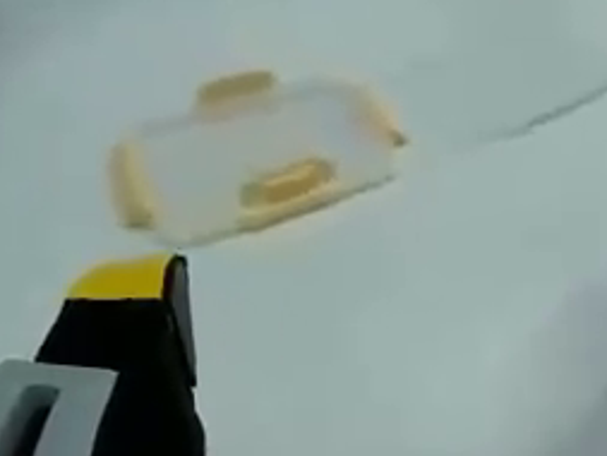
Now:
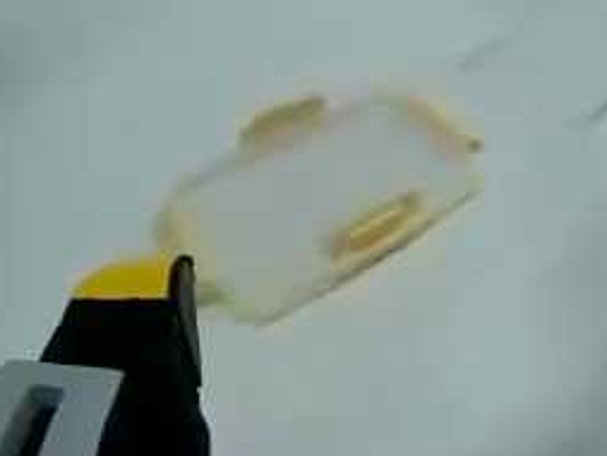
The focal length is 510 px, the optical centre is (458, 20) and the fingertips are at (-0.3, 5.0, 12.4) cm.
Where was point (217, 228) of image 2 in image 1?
[161, 169]
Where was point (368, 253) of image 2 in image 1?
[282, 206]
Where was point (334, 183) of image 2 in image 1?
[268, 149]
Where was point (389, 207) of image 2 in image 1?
[307, 164]
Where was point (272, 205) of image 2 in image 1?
[211, 158]
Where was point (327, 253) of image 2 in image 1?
[244, 198]
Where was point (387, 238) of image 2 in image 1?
[302, 196]
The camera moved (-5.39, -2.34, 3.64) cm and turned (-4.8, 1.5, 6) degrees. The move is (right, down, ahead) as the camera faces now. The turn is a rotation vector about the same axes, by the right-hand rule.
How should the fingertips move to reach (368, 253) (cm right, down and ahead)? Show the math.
Same point in image 1: (282, 206)
Lens distortion: too large to triangulate
Estimated depth ~ 24.5 cm
Right of the camera ~ -4.7 cm
Down from the camera ~ 12.2 cm
From the fingertips = (right, down, depth) - fingertips = (-4.7, 12.2, 24.5) - (-0.3, 5.0, 12.4) = (-4.4, 7.2, 12.1) cm
Would closing now pinch that exact spot? no
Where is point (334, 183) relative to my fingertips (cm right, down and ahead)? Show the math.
Same point in image 1: (268, 149)
Lens distortion: too large to triangulate
Estimated depth ~ 29.1 cm
Right of the camera ~ -7.5 cm
Down from the camera ~ 9.9 cm
From the fingertips = (right, down, depth) - fingertips = (-7.5, 9.9, 29.1) - (-0.3, 5.0, 12.4) = (-7.2, 4.9, 16.7) cm
Would closing now pinch that exact spot? no
